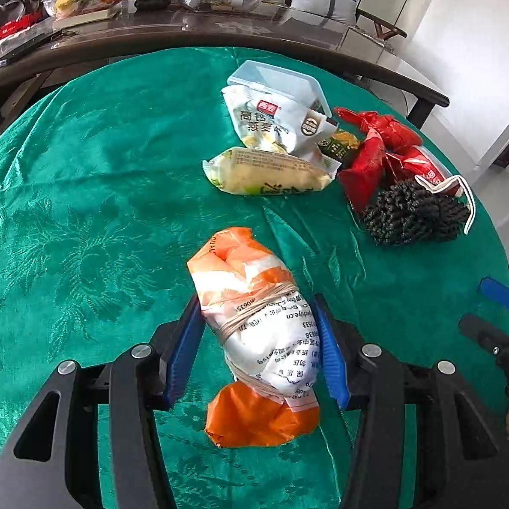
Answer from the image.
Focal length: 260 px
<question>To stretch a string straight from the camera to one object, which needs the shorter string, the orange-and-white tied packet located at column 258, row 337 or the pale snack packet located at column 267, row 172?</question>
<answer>The orange-and-white tied packet</answer>
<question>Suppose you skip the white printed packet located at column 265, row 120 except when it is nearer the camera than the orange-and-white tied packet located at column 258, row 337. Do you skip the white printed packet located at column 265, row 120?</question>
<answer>Yes</answer>
